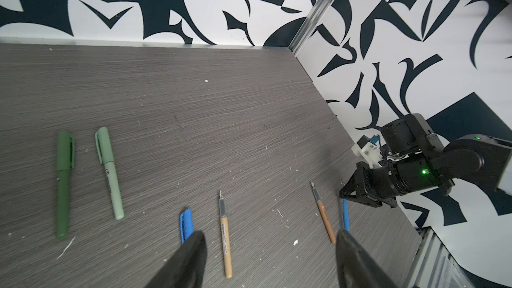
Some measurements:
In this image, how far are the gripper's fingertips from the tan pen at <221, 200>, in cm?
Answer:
Roughly 28.1 cm.
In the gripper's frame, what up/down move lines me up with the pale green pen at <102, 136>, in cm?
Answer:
Down by 6.5 cm.
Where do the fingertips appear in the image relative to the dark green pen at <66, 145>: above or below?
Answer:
Below.
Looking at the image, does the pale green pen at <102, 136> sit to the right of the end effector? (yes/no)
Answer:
No.
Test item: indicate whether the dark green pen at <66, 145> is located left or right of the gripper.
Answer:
Left.
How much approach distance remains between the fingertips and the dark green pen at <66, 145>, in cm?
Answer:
Roughly 18.9 cm.
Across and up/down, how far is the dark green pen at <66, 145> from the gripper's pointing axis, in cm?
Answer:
Left by 28.7 cm and down by 6.2 cm.
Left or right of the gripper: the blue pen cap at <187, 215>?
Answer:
Left.
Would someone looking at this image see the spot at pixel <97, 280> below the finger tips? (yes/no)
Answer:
Yes.
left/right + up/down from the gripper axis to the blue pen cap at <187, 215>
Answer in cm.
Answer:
Left by 12.4 cm and down by 16.8 cm.
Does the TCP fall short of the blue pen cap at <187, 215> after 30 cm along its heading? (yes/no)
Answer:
No.
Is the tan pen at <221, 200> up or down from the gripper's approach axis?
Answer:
Down.
